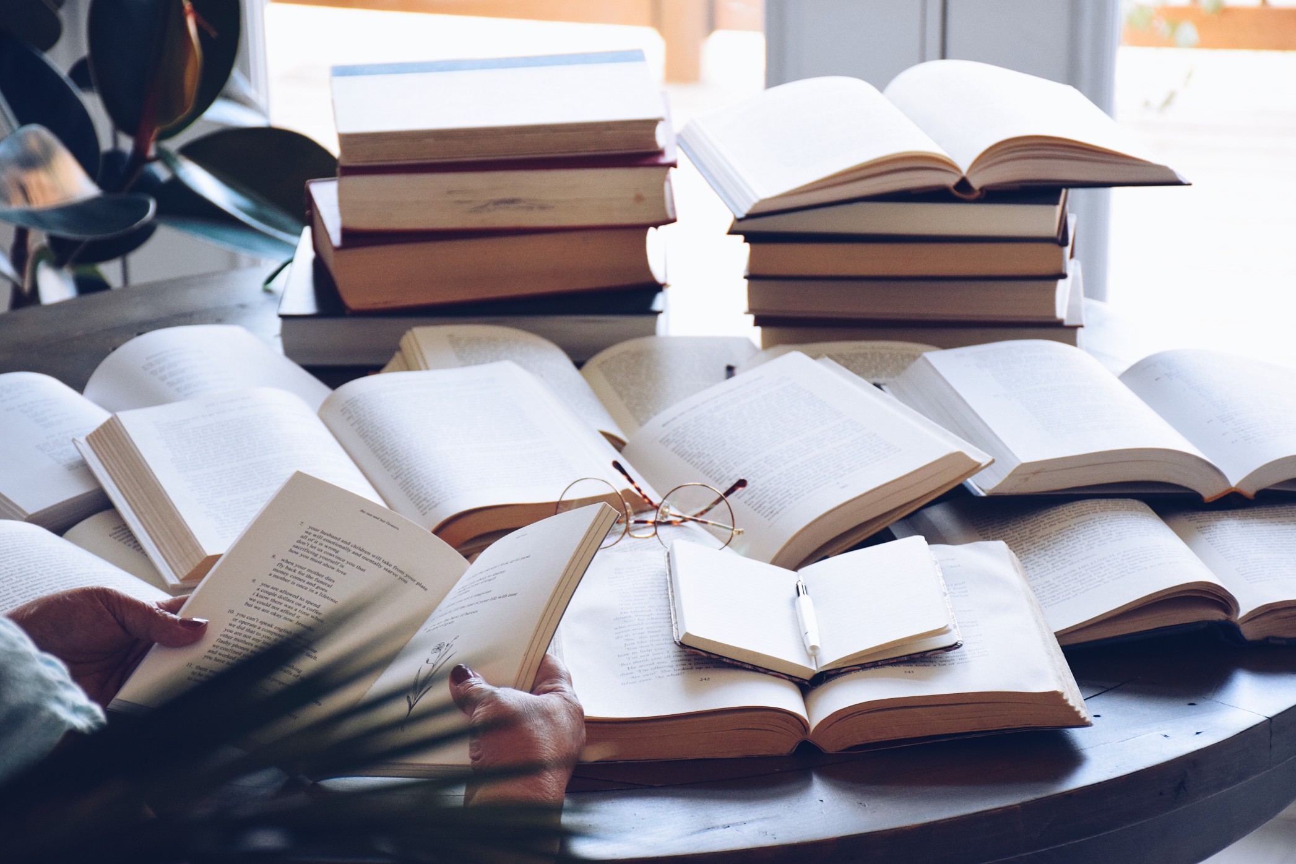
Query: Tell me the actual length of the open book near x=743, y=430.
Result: ~0.41 m
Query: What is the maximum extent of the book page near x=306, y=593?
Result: ~0.21 m
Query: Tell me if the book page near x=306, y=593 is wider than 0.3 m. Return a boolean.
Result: False
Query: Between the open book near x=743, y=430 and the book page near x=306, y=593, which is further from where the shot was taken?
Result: The open book
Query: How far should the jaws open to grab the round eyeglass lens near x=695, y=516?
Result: ~0.05 m
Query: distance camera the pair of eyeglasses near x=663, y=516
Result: ~1.27 m
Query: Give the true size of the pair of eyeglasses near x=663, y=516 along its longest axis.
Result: ~0.13 m
